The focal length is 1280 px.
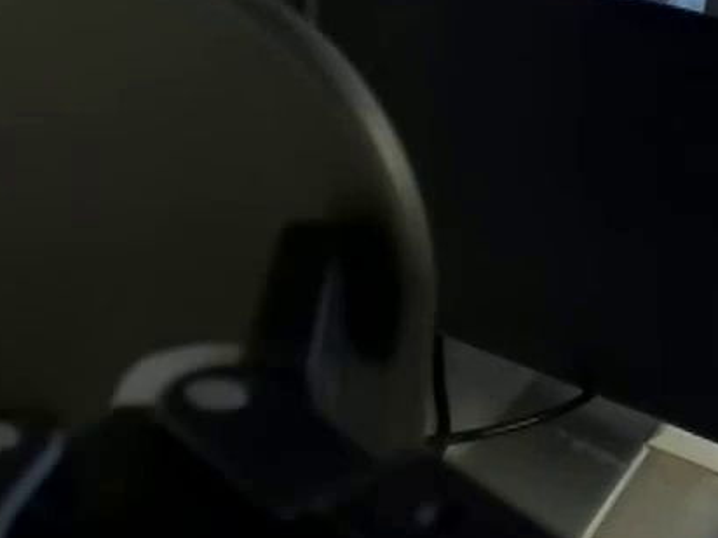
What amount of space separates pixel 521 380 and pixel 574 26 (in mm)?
380

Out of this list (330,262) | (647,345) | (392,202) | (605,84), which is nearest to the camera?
(330,262)

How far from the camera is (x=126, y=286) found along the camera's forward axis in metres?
0.21

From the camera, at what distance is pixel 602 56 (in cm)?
62.9

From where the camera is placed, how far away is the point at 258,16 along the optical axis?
174mm

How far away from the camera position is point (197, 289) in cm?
20.4

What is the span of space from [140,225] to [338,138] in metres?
0.05

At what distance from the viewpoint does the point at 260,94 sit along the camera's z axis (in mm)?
178

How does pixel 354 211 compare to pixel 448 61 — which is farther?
pixel 448 61

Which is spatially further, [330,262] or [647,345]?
[647,345]

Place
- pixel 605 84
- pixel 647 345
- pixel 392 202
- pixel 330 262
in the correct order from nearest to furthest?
pixel 330 262
pixel 392 202
pixel 605 84
pixel 647 345

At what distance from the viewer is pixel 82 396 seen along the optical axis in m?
0.24

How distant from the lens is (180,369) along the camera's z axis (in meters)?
0.12

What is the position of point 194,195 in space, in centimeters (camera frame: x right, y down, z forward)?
(-2.5, -1.1, 19.5)

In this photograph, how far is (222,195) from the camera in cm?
19.1

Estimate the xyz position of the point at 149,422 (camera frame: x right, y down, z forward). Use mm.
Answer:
(-19, 13, 118)

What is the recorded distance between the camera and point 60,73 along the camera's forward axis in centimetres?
20.1

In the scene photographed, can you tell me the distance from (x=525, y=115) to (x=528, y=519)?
1.918 feet

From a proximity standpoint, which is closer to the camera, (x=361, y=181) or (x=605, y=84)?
(x=361, y=181)

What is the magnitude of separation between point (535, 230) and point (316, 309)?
1.869 ft

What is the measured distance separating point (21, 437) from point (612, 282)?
23.54 inches

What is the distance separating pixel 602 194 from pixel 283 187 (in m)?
0.50

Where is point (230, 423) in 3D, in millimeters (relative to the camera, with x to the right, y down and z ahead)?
(-11, 13, 114)
